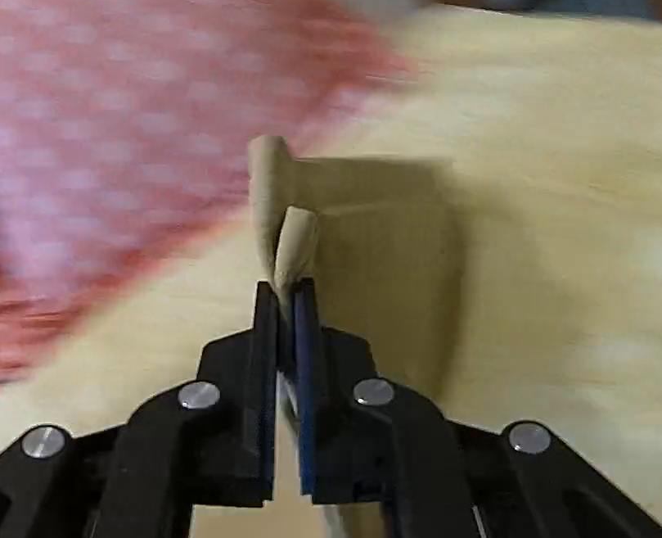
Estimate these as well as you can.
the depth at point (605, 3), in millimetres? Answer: About 1220 mm
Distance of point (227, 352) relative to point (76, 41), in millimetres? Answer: About 368 mm
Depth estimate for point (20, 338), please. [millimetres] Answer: About 414 mm
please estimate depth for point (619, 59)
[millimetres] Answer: About 234 mm
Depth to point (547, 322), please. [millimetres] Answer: About 163 mm
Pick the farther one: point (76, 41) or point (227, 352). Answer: Point (76, 41)
